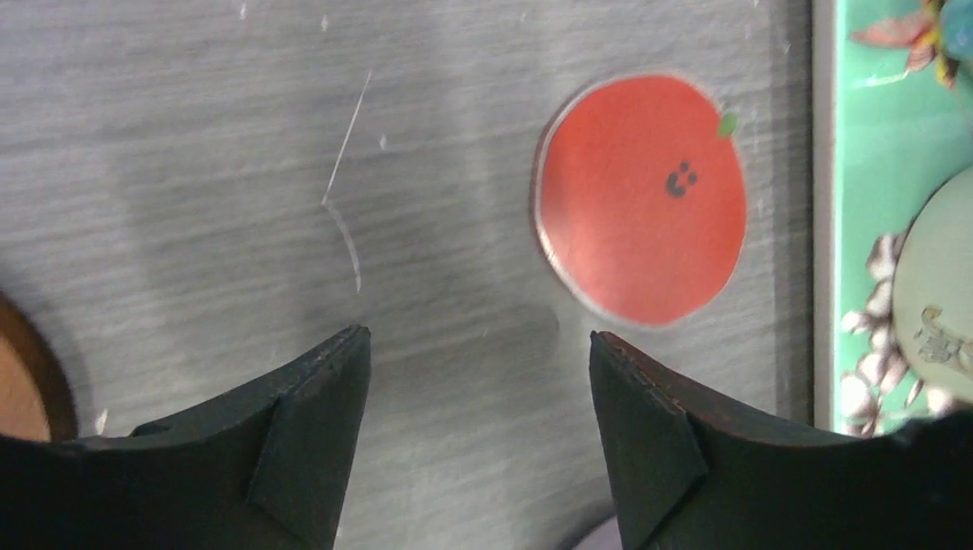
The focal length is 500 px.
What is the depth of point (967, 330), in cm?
17.3
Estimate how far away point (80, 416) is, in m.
0.136
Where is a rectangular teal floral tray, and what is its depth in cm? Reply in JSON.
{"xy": [893, 108], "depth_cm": 18.4}
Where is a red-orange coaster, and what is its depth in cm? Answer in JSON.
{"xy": [639, 194], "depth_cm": 16.8}
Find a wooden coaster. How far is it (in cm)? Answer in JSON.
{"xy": [38, 418], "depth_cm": 12.4}
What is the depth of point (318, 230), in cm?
14.4
